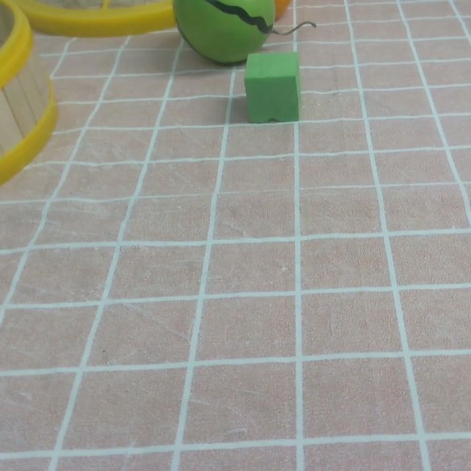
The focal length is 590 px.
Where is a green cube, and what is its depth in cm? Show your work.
Pixel: (271, 86)
Edge pixels: (270, 52), (274, 121)
Size in pixels = √((274 − 270)² + (121 − 52)²) = 69 px
Real size ≈ 4.6 cm
Depth = focal length × real size ÷ size in pixels = 590 × 4.6 ÷ 69 = 39.3 cm
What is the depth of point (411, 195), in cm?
34.6
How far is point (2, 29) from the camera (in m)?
0.426
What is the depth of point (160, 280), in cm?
30.5
